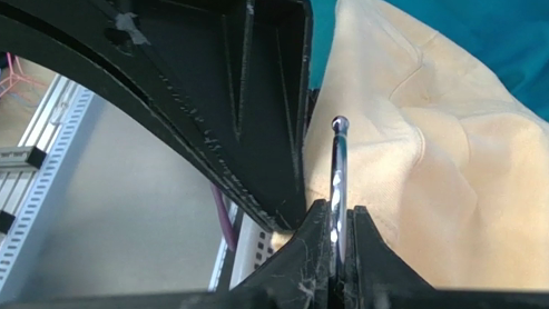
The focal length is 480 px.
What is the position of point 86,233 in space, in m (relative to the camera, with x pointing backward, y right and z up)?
(-0.704, -0.255, -0.110)

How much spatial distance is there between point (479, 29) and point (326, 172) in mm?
358

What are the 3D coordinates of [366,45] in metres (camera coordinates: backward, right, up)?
(-0.229, 0.045, 0.053)

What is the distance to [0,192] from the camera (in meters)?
0.834

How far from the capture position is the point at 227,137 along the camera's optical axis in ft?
0.497

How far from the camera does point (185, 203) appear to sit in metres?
0.647

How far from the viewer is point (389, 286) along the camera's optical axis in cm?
8.2

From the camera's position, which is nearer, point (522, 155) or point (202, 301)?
point (202, 301)

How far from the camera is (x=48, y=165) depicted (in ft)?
2.678

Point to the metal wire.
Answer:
[341, 163]

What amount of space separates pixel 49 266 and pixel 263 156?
0.643 meters

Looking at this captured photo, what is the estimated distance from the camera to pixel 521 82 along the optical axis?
47.0cm

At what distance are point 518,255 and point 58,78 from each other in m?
0.896

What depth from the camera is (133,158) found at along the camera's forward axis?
2.443ft

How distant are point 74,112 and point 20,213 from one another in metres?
0.184

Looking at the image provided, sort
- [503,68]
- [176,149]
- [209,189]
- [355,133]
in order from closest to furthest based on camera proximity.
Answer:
1. [176,149]
2. [355,133]
3. [503,68]
4. [209,189]

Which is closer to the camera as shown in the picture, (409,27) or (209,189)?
(409,27)

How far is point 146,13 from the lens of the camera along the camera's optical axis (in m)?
0.147
